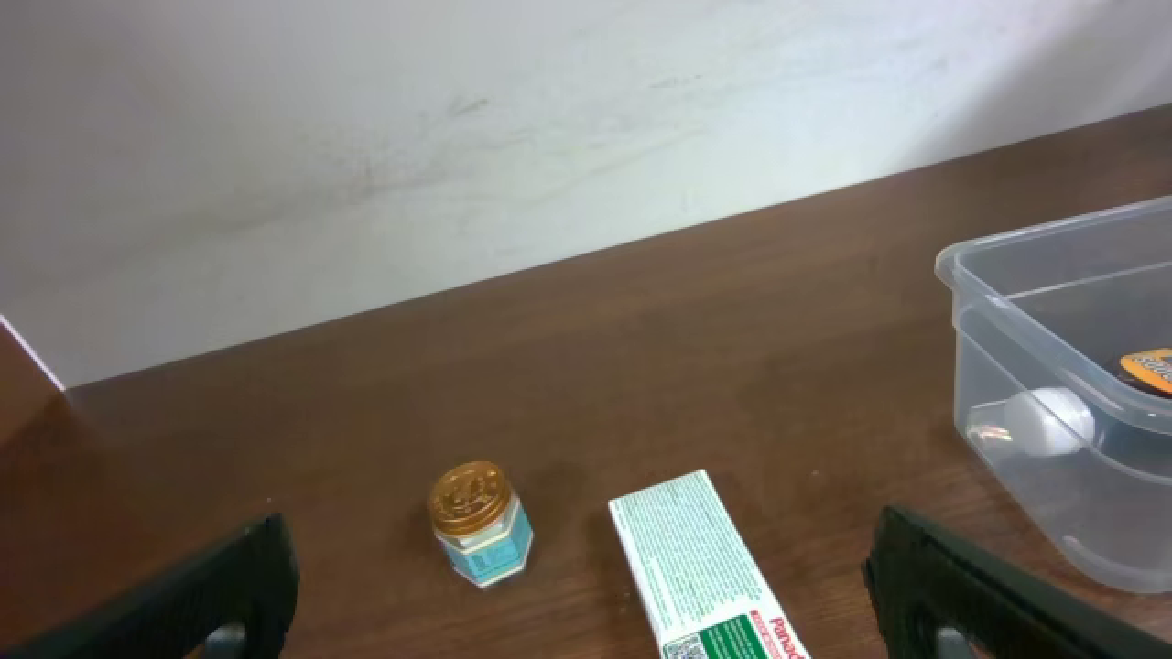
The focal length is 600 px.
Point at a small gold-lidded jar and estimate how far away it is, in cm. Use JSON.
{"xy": [473, 504], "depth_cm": 27.9}
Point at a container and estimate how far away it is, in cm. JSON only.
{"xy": [1059, 284], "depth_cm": 27.9}
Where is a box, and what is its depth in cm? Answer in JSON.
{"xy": [718, 619], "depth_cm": 22.1}
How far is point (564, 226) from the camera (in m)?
0.607
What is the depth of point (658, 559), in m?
0.252
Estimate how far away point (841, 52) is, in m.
0.547
